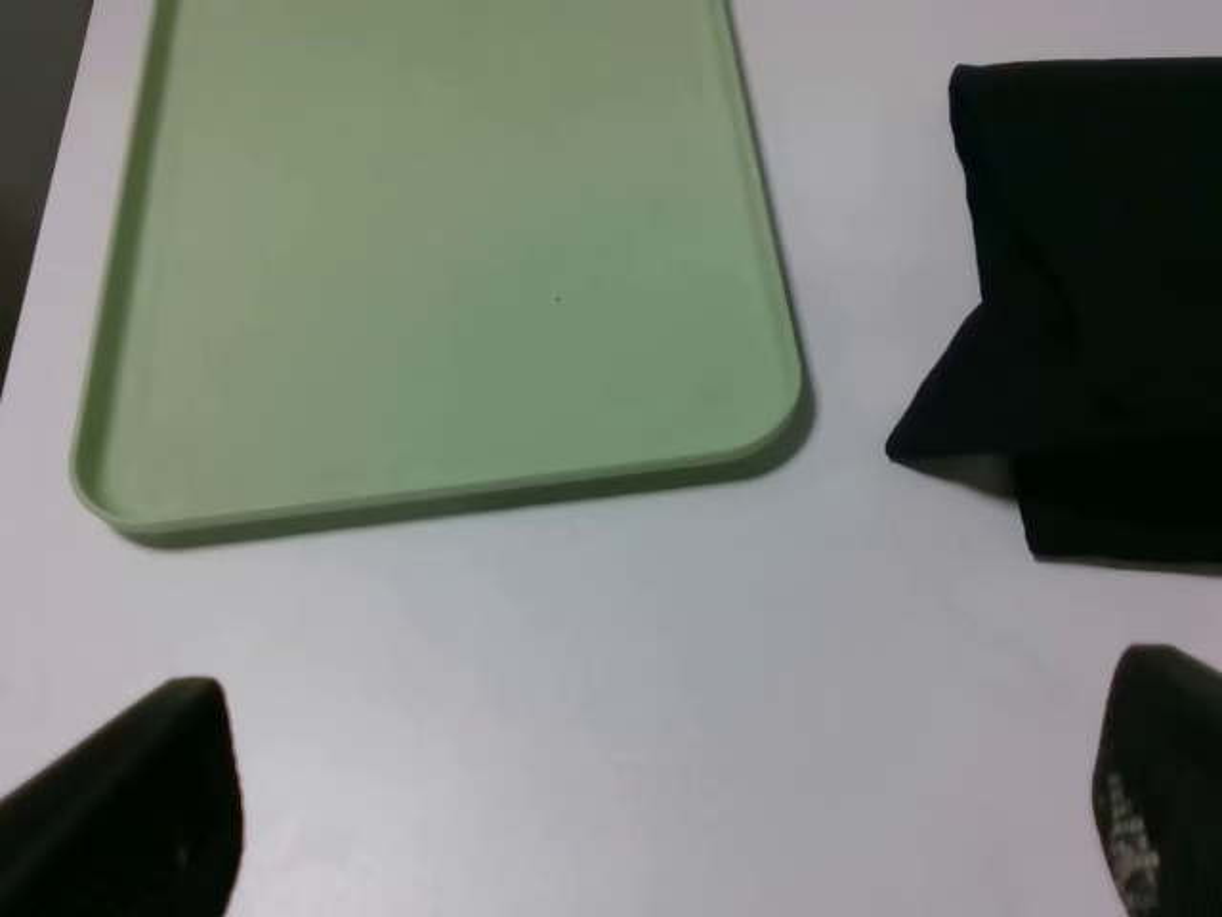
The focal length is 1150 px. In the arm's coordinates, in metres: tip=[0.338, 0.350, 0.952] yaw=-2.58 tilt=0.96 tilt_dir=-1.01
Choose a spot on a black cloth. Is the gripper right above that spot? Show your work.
Black cloth: pixel (1083, 367)
Where the gripper would land: below the image
Offset right in the image ≈ 0.150 m
Offset up in the image ≈ 0.188 m
Image right, in the arm's axes = (cos(yaw), sin(yaw)) = (cos(-2.58), sin(-2.58)) = (-0.846, -0.533)
Image up, in the arm's axes = (-sin(yaw), cos(yaw)) = (0.533, -0.846)
Move = offset right × image right + offset up × image up = 0.150 × (-0.846, -0.533) + 0.188 × (0.533, -0.846) = (-0.027, -0.239) m
New position = tip + move = (0.338, 0.350) + (-0.027, -0.239) = (0.311, 0.111) m
Distance to move = √((-0.027)² + (-0.239)²) = 0.241 m
Lined up (within 0.02 m)? 0.241 ≥ 0.02, so no
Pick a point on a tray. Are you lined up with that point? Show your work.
Tray: pixel (443, 249)
Where the gripper would land: below the image
Offset right in the image ≈ -0.072 m
Offset up in the image ≈ 0.280 m
Image right, in the arm's axes = (cos(yaw), sin(yaw)) = (cos(-2.58), sin(-2.58)) = (-0.846, -0.533)
Image up, in the arm's axes = (-sin(yaw), cos(yaw)) = (0.533, -0.846)
Move = offset right × image right + offset up × image up = -0.072 × (-0.846, -0.533) + 0.280 × (0.533, -0.846) = (0.210, -0.199) m
New position = tip + move = (0.338, 0.350) + (0.210, -0.199) = (0.548, 0.151) m
Distance to move = √(0.210² + (-0.199)²) = 0.289 m
Lined up (within 0.02 m)? 0.289 ≥ 0.02, so no
